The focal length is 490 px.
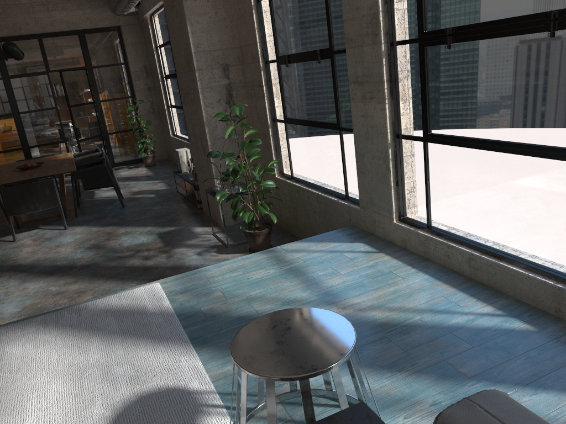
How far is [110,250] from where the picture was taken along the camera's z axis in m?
5.83

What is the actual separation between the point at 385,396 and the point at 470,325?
2.33 ft

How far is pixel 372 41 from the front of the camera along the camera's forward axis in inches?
133

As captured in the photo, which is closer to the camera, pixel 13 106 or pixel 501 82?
pixel 501 82

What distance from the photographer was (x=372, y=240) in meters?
3.83

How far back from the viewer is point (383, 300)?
2904mm

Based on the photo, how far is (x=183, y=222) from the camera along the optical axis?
21.6ft

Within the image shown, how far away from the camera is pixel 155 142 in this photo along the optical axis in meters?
11.8

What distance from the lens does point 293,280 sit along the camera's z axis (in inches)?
131

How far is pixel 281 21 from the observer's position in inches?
187

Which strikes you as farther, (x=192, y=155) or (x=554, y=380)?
(x=192, y=155)

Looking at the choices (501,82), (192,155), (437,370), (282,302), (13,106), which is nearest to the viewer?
(437,370)

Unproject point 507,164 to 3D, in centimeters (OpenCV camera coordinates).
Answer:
(122, -26, 266)

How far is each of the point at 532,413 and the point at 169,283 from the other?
2.88 metres

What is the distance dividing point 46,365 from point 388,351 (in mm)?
1848

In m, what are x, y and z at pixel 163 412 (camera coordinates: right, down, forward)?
(-0.53, 0.89, 2.18)

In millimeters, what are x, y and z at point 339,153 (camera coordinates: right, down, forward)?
(498, -517, 4308)

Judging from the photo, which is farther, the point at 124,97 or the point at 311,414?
the point at 124,97

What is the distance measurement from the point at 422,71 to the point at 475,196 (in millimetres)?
850

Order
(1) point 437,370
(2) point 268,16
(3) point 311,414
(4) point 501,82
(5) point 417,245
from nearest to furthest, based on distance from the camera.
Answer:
(3) point 311,414, (1) point 437,370, (4) point 501,82, (5) point 417,245, (2) point 268,16

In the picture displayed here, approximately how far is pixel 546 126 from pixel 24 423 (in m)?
2.82

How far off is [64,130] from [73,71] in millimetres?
3880

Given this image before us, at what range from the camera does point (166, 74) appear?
10.2 m
